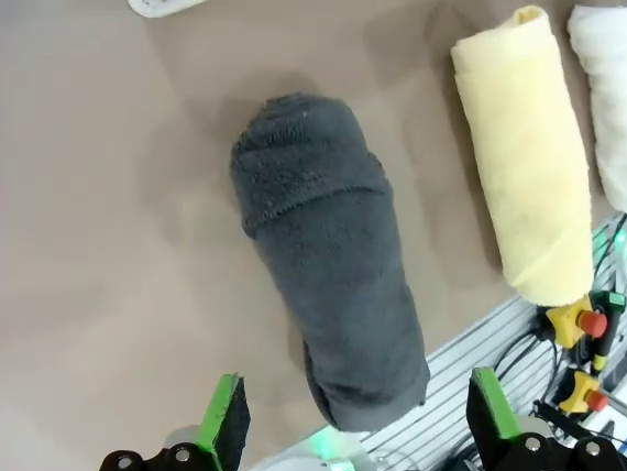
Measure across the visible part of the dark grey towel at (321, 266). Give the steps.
True size ~ 6.9 cm
Endpoints: (277, 285), (398, 234)
Size in pixels = sqrt((398 - 277)**2 + (285 - 234)**2) = 131 px
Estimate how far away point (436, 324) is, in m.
0.325
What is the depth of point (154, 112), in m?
0.197
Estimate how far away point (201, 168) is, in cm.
21.8
